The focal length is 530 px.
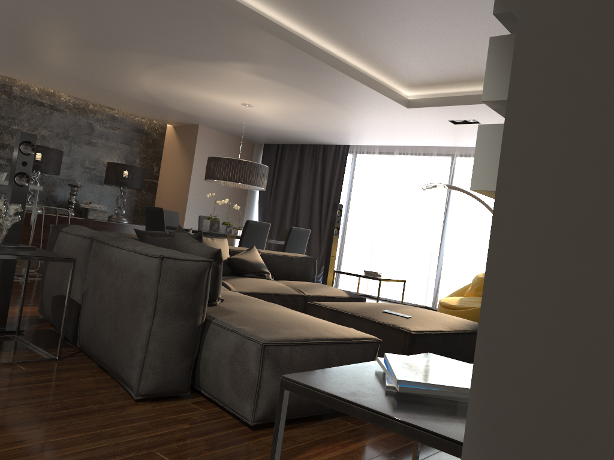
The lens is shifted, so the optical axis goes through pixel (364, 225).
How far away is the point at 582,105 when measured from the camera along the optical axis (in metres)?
0.55

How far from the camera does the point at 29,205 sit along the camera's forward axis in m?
5.93

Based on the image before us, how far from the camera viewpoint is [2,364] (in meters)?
2.65

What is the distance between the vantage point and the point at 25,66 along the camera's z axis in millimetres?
6651

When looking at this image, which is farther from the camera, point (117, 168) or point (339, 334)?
point (117, 168)

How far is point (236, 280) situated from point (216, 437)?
6.92ft

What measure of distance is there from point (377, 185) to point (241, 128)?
245 cm

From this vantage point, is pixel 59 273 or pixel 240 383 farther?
pixel 59 273

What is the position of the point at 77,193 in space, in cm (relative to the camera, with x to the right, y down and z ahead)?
(-457, -49, 839)

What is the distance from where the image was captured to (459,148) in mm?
8305

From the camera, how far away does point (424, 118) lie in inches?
254

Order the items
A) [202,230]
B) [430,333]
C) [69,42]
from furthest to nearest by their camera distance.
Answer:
[202,230] > [69,42] > [430,333]

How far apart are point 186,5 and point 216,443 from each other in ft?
11.0

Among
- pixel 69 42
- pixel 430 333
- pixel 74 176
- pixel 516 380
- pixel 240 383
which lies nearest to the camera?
pixel 516 380

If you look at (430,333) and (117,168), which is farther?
(117,168)

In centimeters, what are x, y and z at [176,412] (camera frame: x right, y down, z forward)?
(-84, 83, 234)

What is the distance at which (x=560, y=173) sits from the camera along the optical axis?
56 centimetres

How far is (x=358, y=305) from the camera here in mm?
3769

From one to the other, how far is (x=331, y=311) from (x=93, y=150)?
6.62 meters

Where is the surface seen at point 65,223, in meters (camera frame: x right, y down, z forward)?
(-4.32, -0.02, 7.61)

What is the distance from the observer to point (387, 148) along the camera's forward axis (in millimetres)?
9015

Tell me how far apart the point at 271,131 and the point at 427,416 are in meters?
8.10

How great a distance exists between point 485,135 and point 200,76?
557 cm
